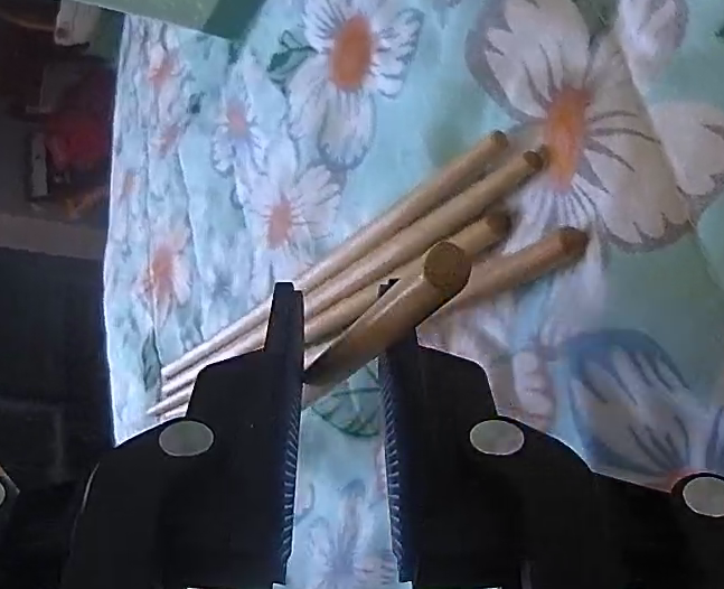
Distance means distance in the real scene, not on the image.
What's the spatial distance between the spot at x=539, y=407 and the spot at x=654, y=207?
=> Straight line: 1.7 inches.
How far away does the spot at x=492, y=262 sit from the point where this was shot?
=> 5.7 inches from the camera.
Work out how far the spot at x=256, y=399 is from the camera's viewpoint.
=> 3.5 inches from the camera.
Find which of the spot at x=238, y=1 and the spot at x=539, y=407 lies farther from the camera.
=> The spot at x=238, y=1 is farther.
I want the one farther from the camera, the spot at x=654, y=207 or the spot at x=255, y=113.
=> It would be the spot at x=255, y=113.
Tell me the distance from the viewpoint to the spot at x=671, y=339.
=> Its depth is about 4.2 inches.
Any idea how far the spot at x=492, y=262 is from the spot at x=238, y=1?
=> About 7.7 inches, straight-line.
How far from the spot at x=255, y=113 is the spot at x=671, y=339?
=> roughly 7.4 inches
